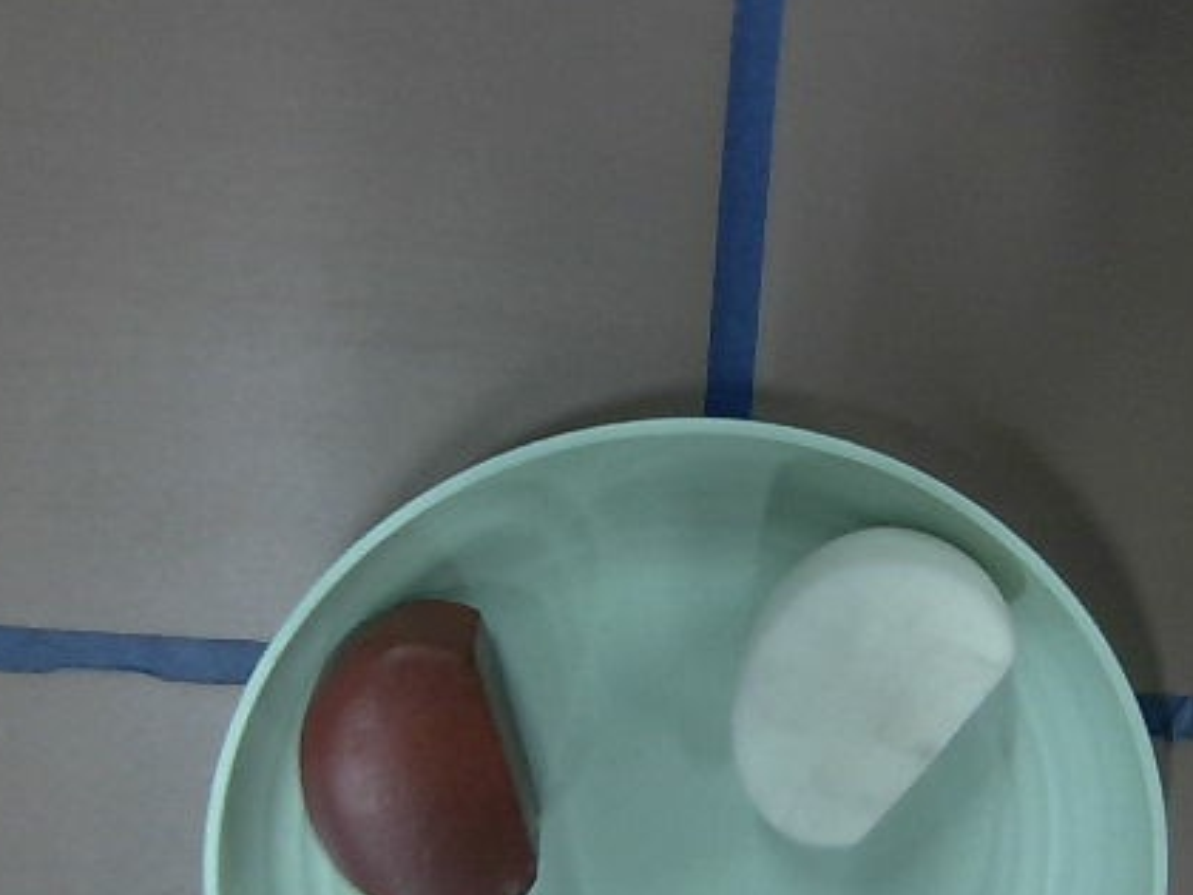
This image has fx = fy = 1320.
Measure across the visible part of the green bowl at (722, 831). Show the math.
True span ≈ 19.6 cm
Edge pixels: (208, 831), (1163, 831)
Span in the image = 1163 - 208 = 955 px
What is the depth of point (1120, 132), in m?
0.27
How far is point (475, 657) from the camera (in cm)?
25.5
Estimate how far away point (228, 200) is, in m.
0.27
